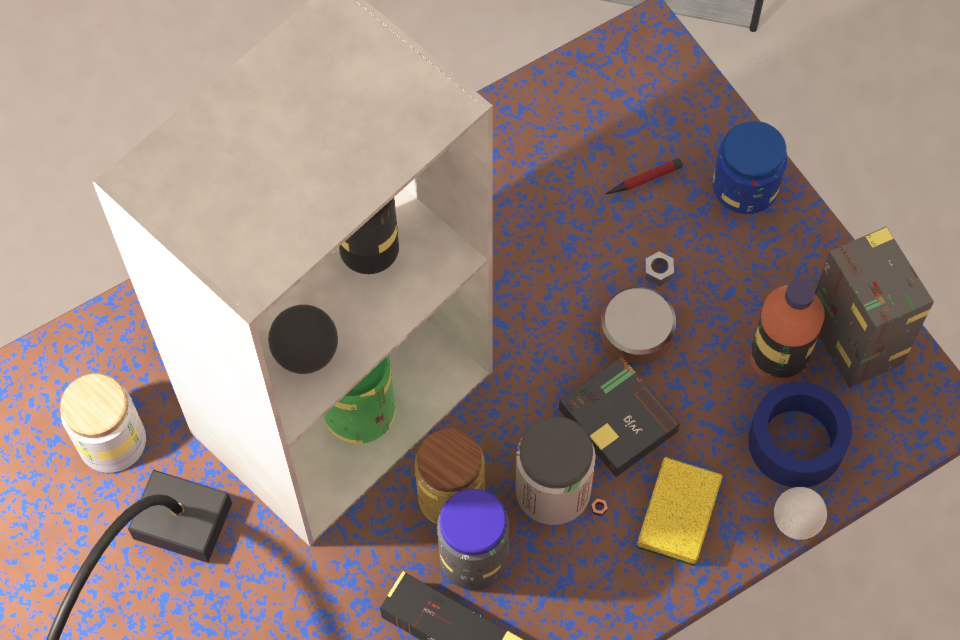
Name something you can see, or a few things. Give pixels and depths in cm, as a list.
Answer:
- sponge [679,511]: 206.7 cm

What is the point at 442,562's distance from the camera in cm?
203.0

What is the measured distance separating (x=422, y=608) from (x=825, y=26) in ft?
5.670

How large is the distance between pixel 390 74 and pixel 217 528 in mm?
637

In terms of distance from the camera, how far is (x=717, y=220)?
7.363 feet

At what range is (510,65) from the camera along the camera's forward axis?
3.340 metres

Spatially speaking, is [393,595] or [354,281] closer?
[354,281]

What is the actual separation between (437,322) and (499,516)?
29.8cm

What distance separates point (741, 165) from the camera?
216.7cm

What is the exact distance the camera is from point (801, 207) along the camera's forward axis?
2251 mm

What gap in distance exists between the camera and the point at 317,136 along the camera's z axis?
64.06 inches

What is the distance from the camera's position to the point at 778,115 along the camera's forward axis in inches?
129.70

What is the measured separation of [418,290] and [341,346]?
9.6 centimetres

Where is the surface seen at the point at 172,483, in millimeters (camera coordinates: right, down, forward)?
(-334, 178, 2069)

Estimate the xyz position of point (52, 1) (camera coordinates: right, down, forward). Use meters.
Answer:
(-0.764, -0.569, 3.402)

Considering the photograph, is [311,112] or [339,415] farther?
[339,415]

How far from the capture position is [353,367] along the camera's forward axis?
1.849 metres

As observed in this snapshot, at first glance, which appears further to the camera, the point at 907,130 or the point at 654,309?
the point at 907,130
